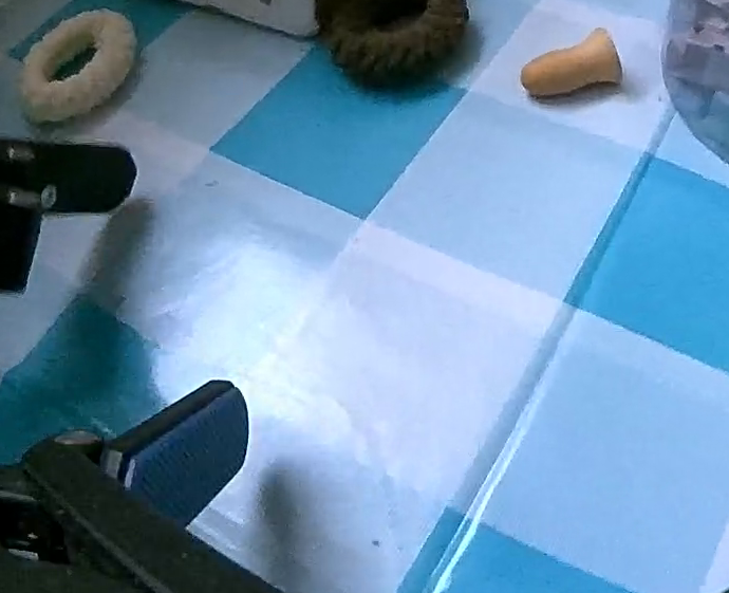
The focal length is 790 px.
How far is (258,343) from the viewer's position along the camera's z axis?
18.2cm

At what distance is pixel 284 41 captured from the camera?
0.797ft

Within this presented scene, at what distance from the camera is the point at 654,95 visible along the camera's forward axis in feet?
0.70

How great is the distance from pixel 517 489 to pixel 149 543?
94mm

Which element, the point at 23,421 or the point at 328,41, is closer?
the point at 23,421

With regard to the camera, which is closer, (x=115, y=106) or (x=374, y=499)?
(x=374, y=499)

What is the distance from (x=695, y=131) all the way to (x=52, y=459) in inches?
7.17

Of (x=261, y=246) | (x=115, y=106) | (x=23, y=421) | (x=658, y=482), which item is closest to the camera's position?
(x=658, y=482)

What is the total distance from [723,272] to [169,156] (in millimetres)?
153

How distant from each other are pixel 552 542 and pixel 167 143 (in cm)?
15.1

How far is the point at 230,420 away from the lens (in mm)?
139

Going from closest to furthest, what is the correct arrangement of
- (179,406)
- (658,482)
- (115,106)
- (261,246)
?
(179,406), (658,482), (261,246), (115,106)

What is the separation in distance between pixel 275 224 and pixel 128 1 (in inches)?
5.04

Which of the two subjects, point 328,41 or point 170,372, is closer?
point 170,372

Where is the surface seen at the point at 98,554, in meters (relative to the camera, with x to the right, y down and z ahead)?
(-0.030, 0.029, 0.082)

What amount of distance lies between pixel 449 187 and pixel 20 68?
163 millimetres

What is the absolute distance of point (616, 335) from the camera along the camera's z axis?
0.17 metres

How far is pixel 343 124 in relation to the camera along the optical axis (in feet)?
0.72

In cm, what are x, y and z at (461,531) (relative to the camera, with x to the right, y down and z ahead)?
(1.8, 4.7, 15.2)

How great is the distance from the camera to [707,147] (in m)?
0.20

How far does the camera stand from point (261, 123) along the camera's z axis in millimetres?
223

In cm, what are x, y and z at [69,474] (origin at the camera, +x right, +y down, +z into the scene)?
(-3.7, 2.3, 9.2)

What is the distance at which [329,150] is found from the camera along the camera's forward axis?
0.21m
